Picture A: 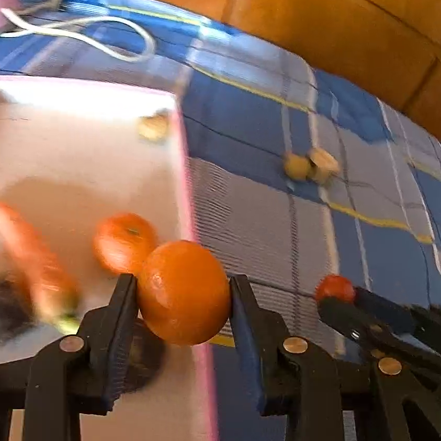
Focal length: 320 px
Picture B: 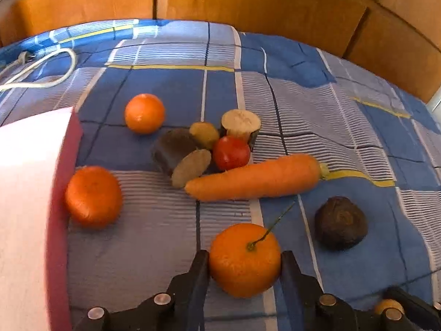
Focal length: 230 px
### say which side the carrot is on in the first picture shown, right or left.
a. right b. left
b

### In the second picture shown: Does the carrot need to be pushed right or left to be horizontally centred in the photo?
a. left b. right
a

